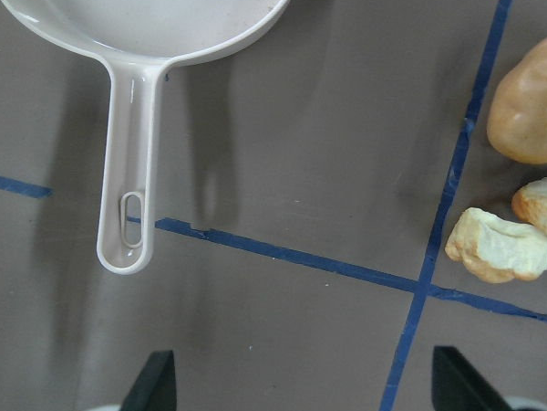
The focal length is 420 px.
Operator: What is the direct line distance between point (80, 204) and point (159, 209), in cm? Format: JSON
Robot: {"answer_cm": 6.2}
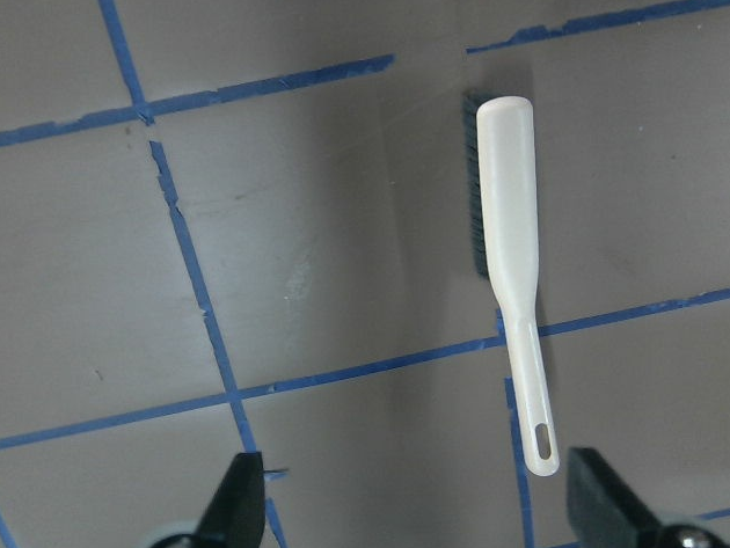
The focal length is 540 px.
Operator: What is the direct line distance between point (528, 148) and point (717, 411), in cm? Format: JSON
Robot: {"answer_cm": 34.5}
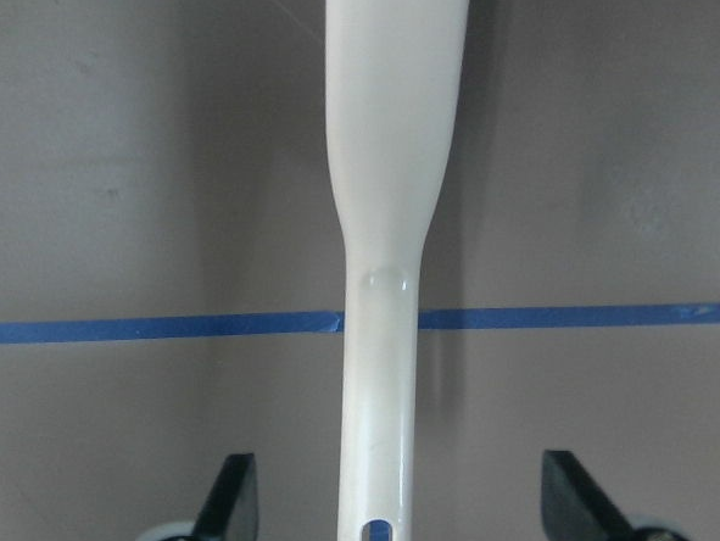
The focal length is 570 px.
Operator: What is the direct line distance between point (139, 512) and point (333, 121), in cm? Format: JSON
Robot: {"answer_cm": 20.2}
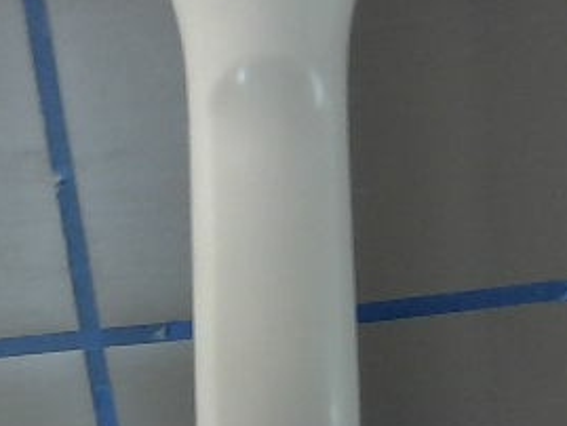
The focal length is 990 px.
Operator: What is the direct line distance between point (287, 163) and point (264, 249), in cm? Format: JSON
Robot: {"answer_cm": 1.3}
